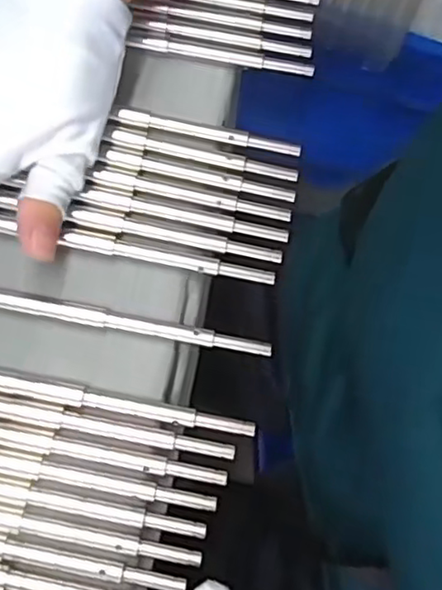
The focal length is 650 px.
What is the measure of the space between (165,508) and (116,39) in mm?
190

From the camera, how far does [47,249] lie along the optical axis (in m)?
0.254

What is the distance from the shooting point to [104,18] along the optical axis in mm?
251

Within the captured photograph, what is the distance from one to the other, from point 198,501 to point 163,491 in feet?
0.045

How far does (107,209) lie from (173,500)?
0.399 feet

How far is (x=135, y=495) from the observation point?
0.257m

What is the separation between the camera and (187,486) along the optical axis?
0.855 feet

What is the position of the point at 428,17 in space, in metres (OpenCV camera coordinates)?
(0.233, -0.321, 0.756)

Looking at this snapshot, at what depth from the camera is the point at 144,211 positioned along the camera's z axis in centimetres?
28.0

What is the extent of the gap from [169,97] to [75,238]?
0.086 metres

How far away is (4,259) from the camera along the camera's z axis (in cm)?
27.6

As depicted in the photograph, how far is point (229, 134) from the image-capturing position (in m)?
0.290

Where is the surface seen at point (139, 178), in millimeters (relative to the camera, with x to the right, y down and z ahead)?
(-38, -53, 283)

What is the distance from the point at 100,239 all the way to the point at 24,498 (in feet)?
0.355

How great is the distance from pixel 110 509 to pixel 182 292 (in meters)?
0.092

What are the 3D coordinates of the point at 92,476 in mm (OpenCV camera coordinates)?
(-52, 70, 257)

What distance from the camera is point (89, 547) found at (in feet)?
0.825

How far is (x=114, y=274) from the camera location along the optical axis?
28.1 cm
